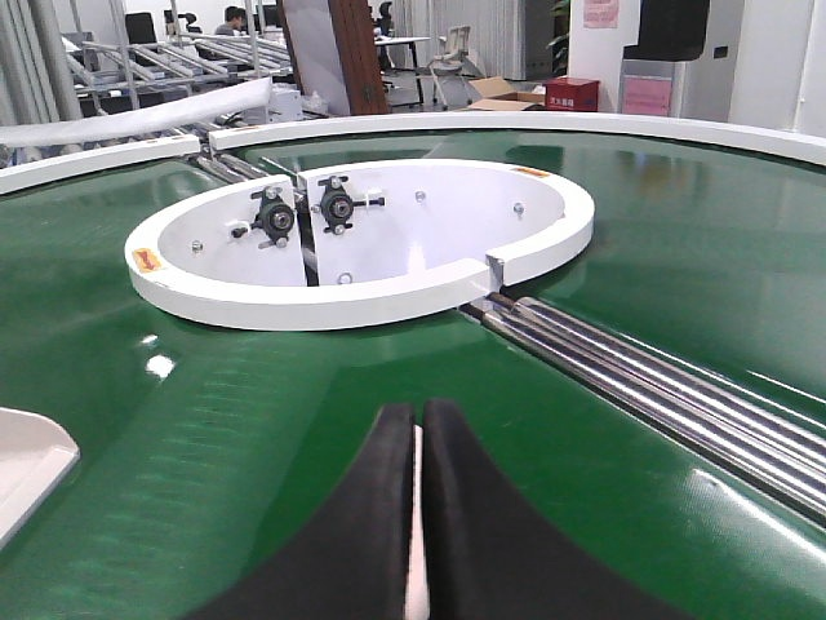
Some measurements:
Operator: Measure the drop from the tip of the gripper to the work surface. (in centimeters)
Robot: I'd estimate 23.0 centimetres.
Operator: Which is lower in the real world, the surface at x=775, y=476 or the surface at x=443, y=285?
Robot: The surface at x=775, y=476 is lower.
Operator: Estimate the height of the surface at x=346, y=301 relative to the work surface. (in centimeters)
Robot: Its height is 3.7 centimetres.
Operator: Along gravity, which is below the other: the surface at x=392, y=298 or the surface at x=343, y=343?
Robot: It's the surface at x=343, y=343.
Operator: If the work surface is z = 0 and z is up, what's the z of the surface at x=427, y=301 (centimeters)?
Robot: Its height is 2.3 centimetres.
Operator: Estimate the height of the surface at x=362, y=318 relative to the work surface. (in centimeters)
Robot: Its height is 1.8 centimetres.
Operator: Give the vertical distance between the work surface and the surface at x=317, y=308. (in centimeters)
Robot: Its height is 3.2 centimetres.
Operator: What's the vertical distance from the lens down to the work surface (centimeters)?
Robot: It's 30.6 centimetres up.
